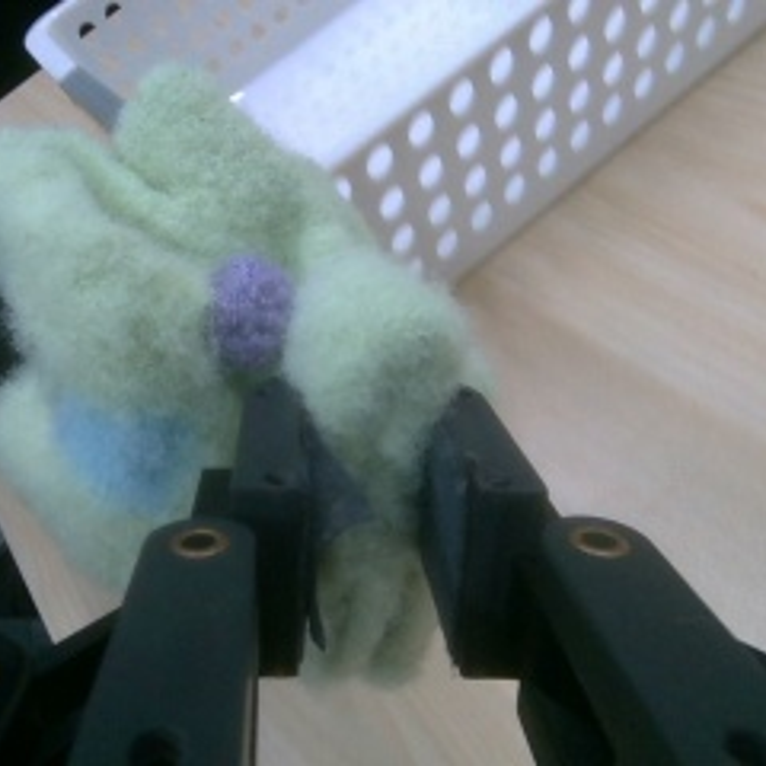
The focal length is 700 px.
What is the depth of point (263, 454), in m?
0.076
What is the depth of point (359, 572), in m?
0.091
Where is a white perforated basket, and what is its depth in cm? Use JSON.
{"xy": [461, 103], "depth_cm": 18.9}
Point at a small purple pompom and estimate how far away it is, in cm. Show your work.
Pixel: (253, 288)
Edge pixels: (252, 256), (252, 371)
Apparent size = 371 - 256 = 115 px
Actual size: about 1.5 cm
Depth = focal length * actual size / apparent size = 700 * 1.5 / 115 = 9.1 cm
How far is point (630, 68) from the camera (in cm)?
22.4
